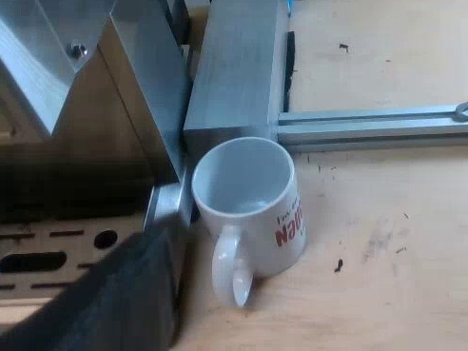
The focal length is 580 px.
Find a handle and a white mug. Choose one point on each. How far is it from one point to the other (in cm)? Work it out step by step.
Handle: pixel (231, 267), depth ≈ 42.6 cm
White mug: pixel (243, 180), depth ≈ 50.9 cm
Difference in the image plane ≈ 5.7 cm
Depth difference = 50.9 - 42.6 = 8.3 cm
Straight-line distance = √(difference in the image plane² + depth difference²) = √(5.7² + 8.3²) = 10.1 cm
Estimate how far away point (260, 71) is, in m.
0.566
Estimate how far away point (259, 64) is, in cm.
57.4
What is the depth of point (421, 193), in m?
0.547
